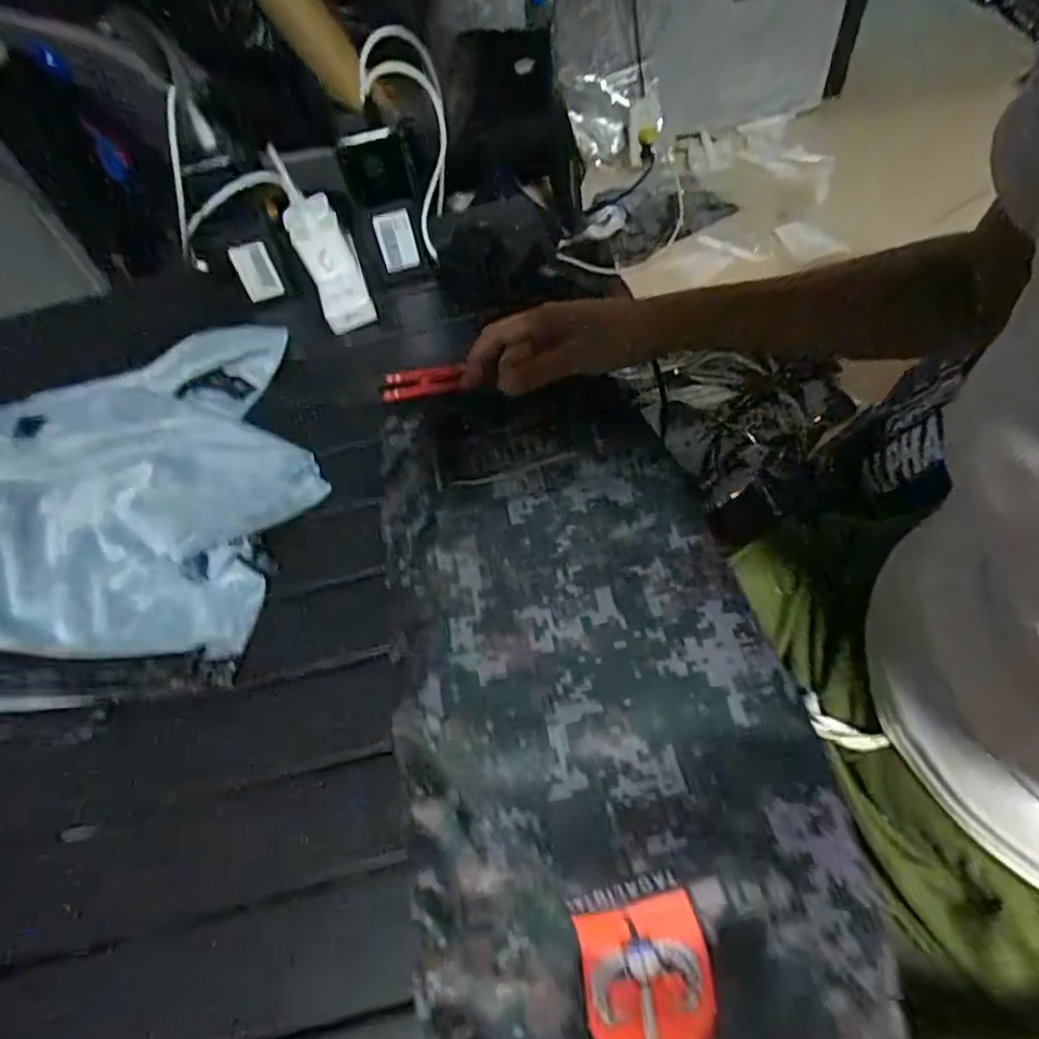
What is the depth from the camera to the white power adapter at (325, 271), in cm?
54.6
